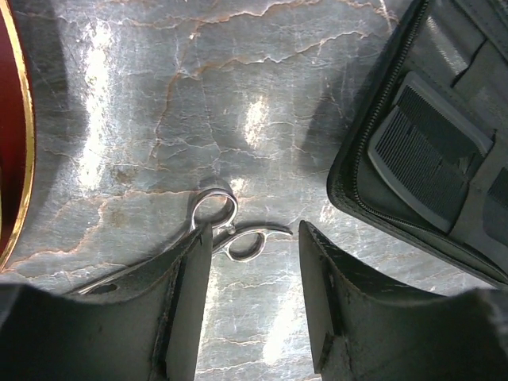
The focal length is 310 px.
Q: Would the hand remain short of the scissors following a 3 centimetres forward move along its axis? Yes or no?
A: No.
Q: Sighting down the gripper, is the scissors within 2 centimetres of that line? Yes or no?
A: No.
